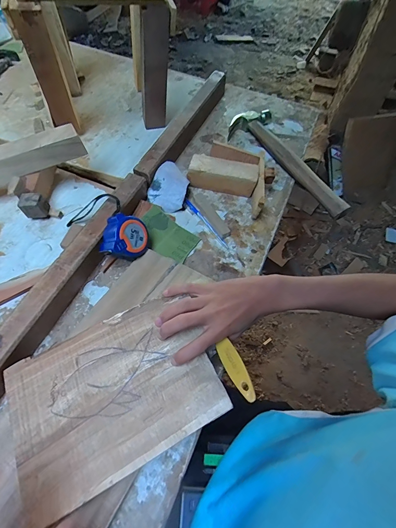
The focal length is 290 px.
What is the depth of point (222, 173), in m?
0.518
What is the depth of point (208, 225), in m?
0.504
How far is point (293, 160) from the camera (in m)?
0.567
